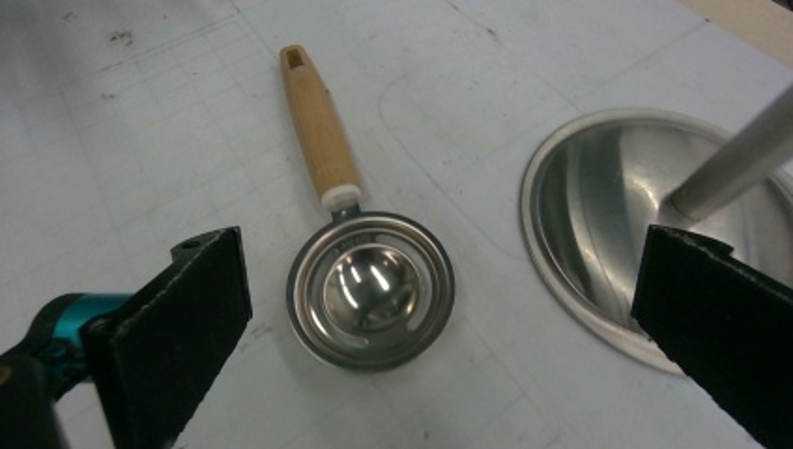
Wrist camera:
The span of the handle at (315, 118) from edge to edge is 2.2 cm.
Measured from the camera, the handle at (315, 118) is 21.6 cm away.
